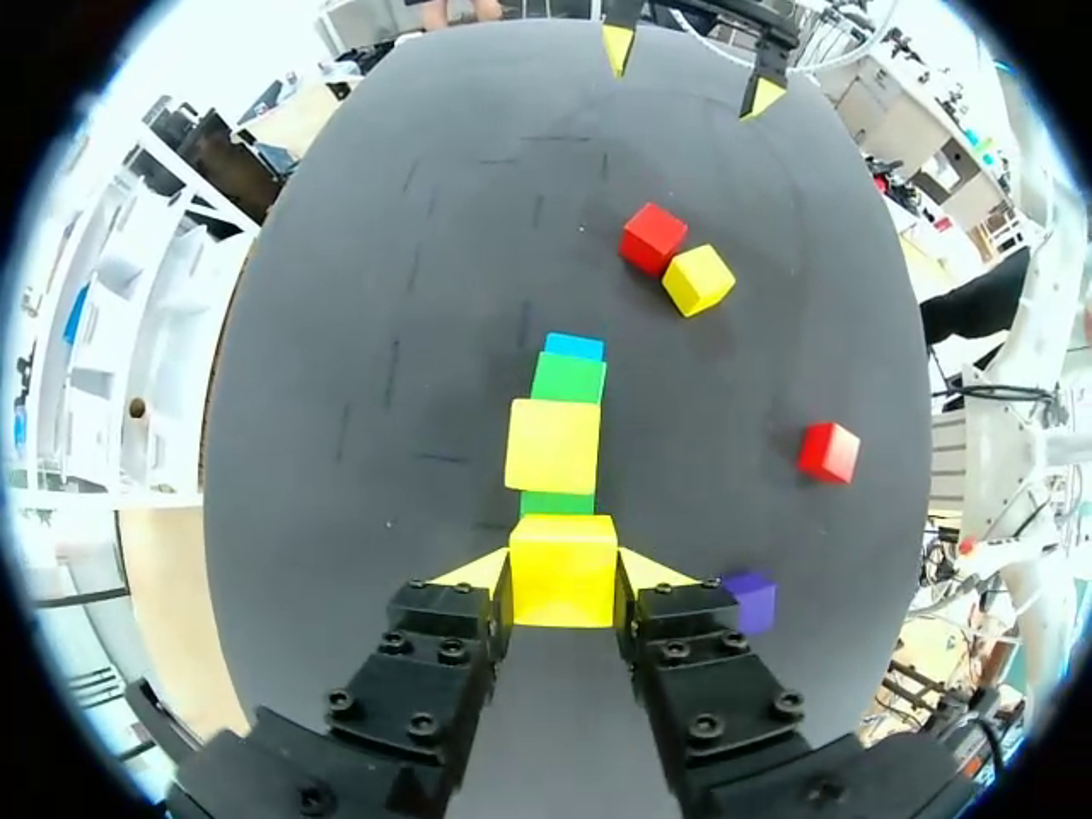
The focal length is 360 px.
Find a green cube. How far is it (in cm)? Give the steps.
Position in the image: (563, 376)
Opposite edges: (535, 374), (603, 385)
Span in the image = √((603 - 535)² + (385 - 374)²) = 69 px
Real span ≈ 2.9 cm
Distance = focal length · real span / span in the image = 360 · 2.9 / 69 = 15.1 cm
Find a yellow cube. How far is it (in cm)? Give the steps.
Position in the image: (551, 434)
Opposite edges: (549, 490), (556, 402)
Span in the image = √((556 - 549)² + (490 - 402)²) = 88 px
Real span ≈ 2.9 cm
Distance = focal length · real span / span in the image = 360 · 2.9 / 88 = 11.9 cm
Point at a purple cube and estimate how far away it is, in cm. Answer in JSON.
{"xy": [756, 592], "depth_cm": 16.5}
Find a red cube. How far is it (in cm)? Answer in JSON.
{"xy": [654, 234], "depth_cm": 19.3}
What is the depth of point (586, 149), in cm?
23.7
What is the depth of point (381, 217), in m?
0.232
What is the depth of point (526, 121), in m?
0.244
